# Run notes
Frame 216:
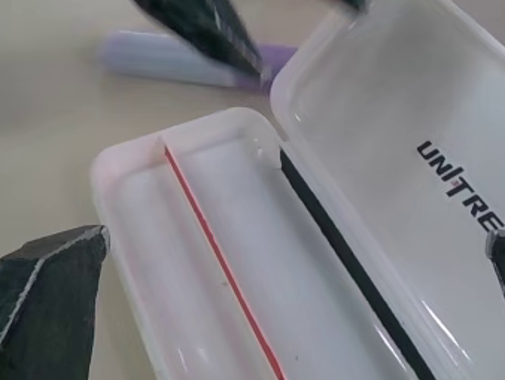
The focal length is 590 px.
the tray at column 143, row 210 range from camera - 10 inches
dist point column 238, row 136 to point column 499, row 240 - 8 inches
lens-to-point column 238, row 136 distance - 11 inches
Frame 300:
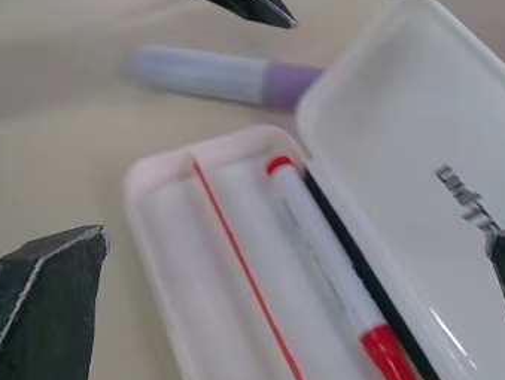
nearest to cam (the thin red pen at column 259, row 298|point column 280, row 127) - the thin red pen at column 259, row 298
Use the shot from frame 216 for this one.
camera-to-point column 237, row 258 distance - 10 inches
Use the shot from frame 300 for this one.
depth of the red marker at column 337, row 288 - 10 inches
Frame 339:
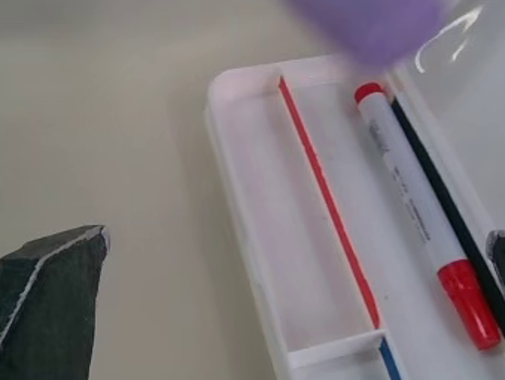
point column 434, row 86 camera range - 10 inches
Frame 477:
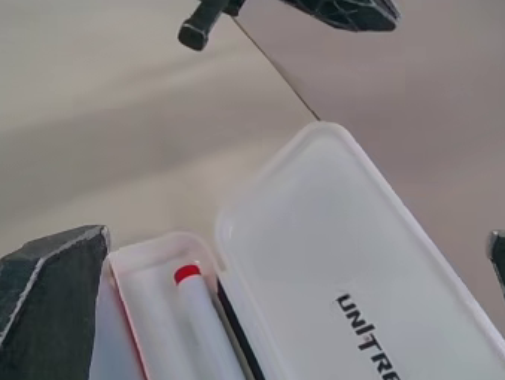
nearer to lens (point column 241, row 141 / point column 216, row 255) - point column 216, row 255
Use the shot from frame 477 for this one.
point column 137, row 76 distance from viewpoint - 16 inches
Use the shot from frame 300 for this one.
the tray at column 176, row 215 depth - 11 inches
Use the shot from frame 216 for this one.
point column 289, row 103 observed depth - 11 inches
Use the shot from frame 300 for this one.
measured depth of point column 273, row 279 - 10 inches
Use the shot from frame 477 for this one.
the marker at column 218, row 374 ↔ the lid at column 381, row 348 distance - 3 inches
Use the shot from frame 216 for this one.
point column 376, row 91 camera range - 10 inches
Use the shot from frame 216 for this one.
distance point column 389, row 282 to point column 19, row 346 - 7 inches
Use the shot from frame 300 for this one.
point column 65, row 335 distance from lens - 3 inches
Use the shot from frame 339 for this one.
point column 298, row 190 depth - 10 inches
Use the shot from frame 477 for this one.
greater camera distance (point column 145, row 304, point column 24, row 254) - point column 145, row 304
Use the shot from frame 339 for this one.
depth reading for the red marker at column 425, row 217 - 9 inches
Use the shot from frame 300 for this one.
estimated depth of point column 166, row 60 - 13 inches
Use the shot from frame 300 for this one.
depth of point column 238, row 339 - 9 inches
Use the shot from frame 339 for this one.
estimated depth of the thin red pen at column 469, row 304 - 9 inches
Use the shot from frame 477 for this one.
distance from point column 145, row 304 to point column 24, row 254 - 9 inches
